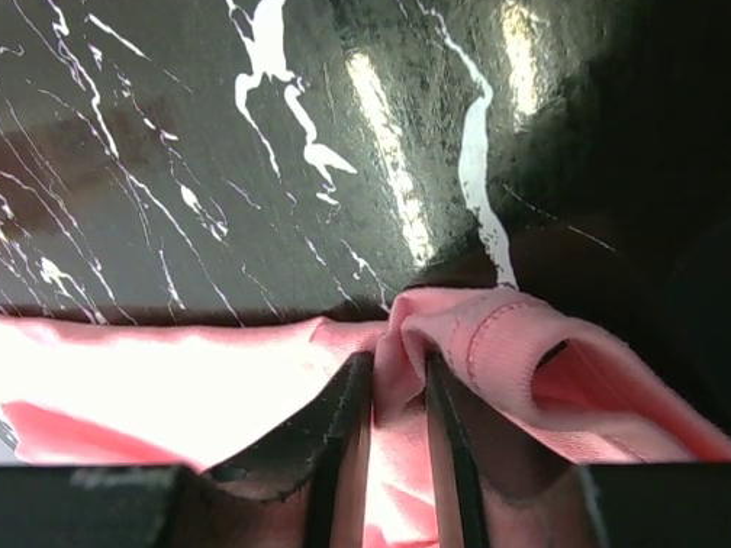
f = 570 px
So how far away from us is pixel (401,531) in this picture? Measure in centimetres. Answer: 20.1
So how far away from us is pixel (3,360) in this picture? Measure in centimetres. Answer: 35.4
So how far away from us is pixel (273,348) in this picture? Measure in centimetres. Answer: 17.9
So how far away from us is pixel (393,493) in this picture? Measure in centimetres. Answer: 18.8
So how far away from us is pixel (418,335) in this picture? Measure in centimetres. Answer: 13.5
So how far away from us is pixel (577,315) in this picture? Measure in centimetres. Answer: 11.4
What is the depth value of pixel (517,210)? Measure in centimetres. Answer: 10.7
